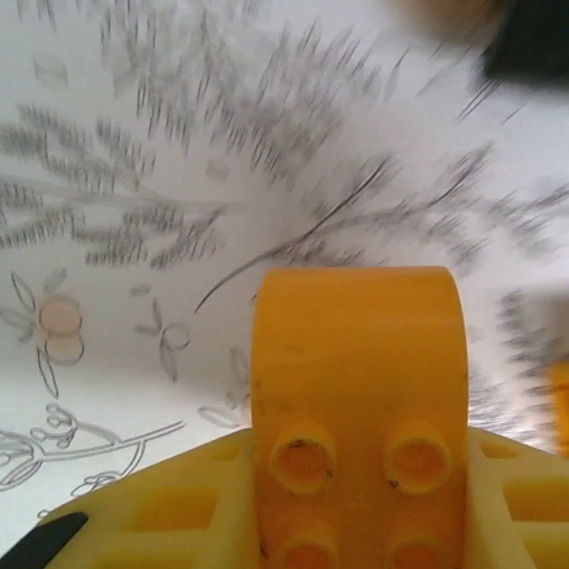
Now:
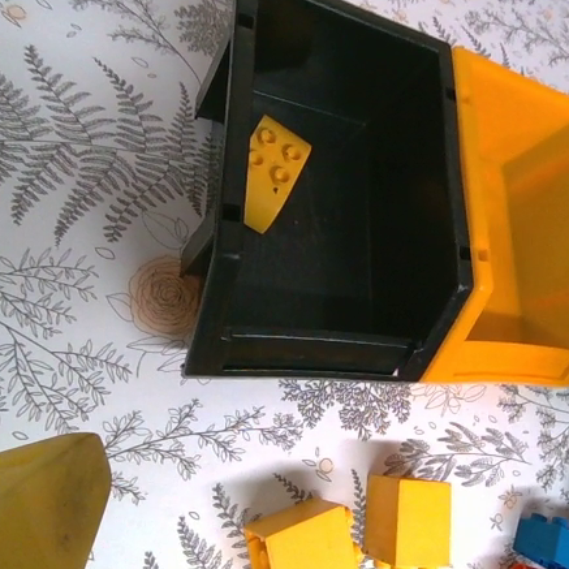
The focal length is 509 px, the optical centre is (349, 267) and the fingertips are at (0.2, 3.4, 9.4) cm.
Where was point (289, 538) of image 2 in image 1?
out of view
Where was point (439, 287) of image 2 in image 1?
out of view
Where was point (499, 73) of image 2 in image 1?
out of view
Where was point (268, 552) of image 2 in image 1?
out of view
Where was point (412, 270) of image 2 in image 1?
out of view
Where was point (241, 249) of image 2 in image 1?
out of view
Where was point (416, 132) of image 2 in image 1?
out of view
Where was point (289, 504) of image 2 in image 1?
out of view
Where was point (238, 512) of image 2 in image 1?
[545, 341]
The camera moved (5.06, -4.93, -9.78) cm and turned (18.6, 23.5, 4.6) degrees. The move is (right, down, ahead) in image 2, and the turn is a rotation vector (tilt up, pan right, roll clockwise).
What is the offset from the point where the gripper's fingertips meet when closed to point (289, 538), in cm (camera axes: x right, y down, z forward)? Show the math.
Match in image 1: out of view, so can't triangulate
Depth ≈ 21.3 cm
Right of the camera = (x - centre x) · depth / focal length = (289 - 349) · 21.3 / 509 = -2.5 cm
Down from the camera = (y - centre y) · depth / focal length = (538 - 267) · 21.3 / 509 = 11.3 cm
From the fingertips = (right, down, depth) - fingertips = (-2.5, 11.3, 21.3) - (0.2, 3.4, 9.4) = (-2.7, 7.9, 11.9) cm
Would the fingertips close on that exact spot? no
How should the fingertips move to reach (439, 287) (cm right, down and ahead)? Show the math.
Match in image 1: out of view, so can't triangulate
Depth ≈ 24.4 cm
Right of the camera = (x - centre x) · depth / focal length = (439 - 349) · 24.4 / 509 = 4.3 cm
Down from the camera = (y - centre y) · depth / focal length = (287 - 267) · 24.4 / 509 = 1.0 cm
From the fingertips = (right, down, depth) - fingertips = (4.3, 1.0, 24.4) - (0.2, 3.4, 9.4) = (4.1, -2.4, 15.0) cm
Would the fingertips close on that exact spot? no
